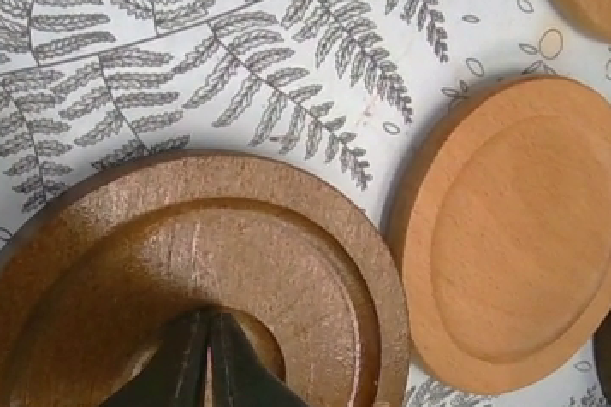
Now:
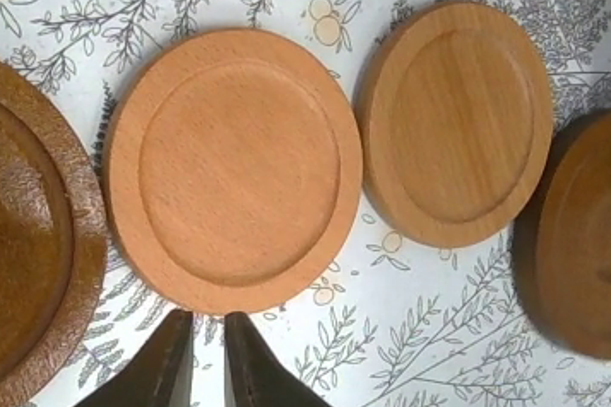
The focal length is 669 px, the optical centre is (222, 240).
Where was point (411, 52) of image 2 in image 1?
out of view
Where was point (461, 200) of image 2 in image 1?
out of view
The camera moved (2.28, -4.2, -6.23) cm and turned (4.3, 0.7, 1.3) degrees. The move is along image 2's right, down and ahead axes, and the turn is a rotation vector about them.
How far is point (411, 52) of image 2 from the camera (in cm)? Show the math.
In image 1: out of view, so can't triangulate
Depth ~ 22.6 cm
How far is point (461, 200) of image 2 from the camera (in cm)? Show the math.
In image 1: out of view, so can't triangulate
Depth ~ 24.6 cm
